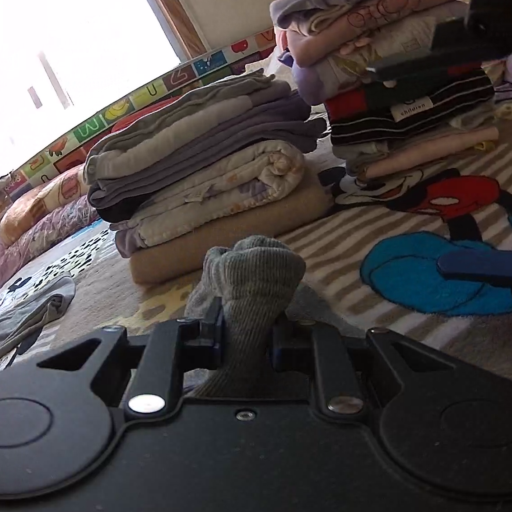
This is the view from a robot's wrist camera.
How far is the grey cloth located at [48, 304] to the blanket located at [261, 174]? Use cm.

~37.9 cm

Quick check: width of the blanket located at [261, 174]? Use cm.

~5.5 cm

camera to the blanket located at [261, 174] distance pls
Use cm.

~35.2 cm

